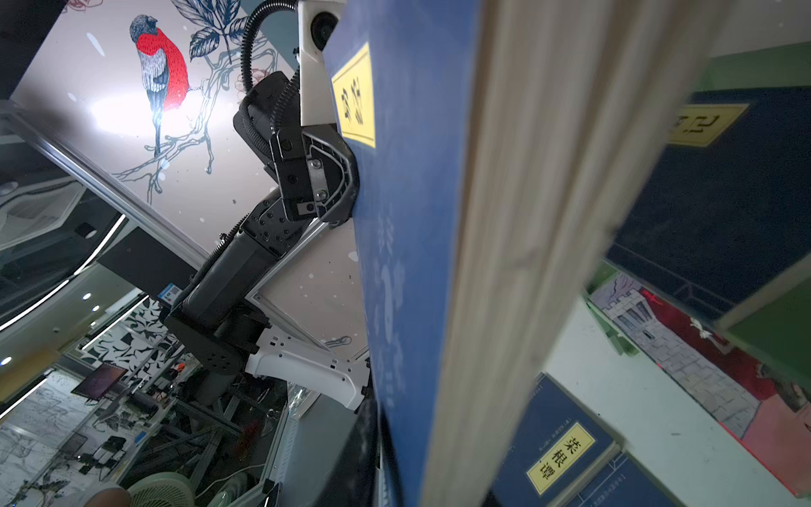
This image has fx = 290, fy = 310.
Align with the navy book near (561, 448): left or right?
right
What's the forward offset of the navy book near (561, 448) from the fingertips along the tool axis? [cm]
15.4 centimeters
